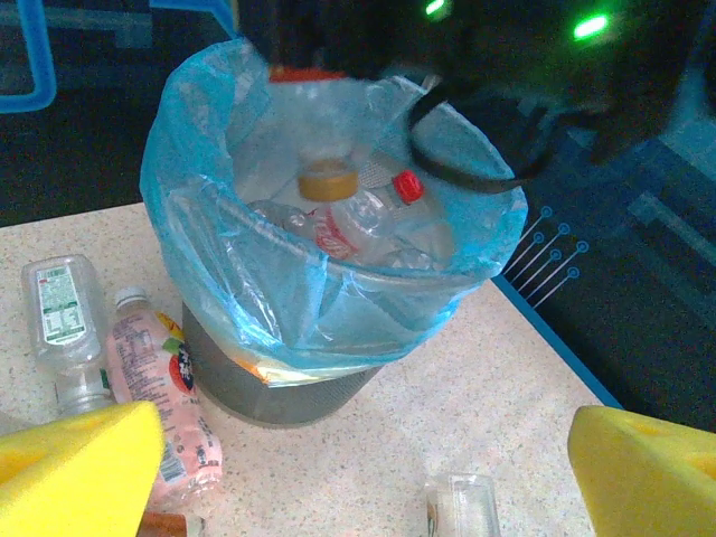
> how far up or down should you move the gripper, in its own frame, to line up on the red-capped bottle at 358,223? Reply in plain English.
The gripper's vertical error to the red-capped bottle at 358,223, expressed in its own frame, is 0.056 m down.
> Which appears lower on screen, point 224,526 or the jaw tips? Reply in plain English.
Point 224,526 is lower in the picture.
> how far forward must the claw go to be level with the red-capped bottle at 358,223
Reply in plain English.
Only counting the approach direction, the red-capped bottle at 358,223 is forward of the fingertip plane by 0.266 m.
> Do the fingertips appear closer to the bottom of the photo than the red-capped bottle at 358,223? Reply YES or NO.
YES.
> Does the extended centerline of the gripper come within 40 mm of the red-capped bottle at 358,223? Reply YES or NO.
NO
